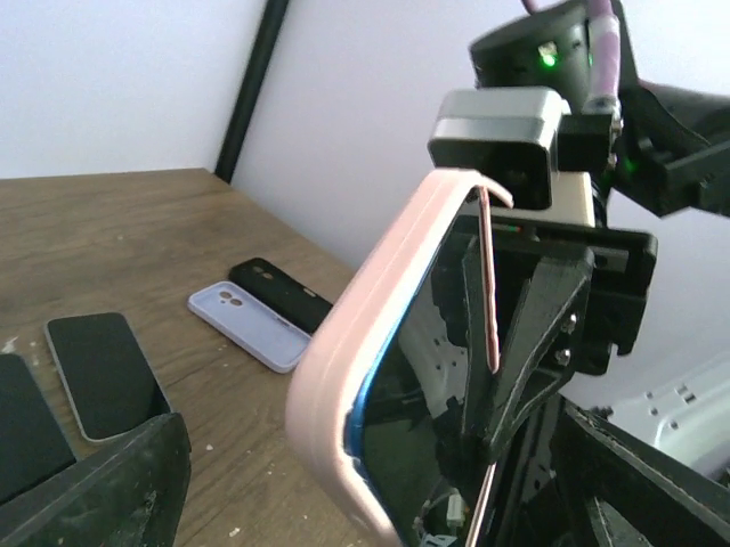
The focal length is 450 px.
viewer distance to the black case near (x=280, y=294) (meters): 0.625
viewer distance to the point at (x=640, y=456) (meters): 0.067
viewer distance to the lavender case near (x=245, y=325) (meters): 0.547
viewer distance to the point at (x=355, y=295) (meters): 0.083
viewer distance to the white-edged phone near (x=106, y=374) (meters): 0.401
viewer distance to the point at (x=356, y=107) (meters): 0.790
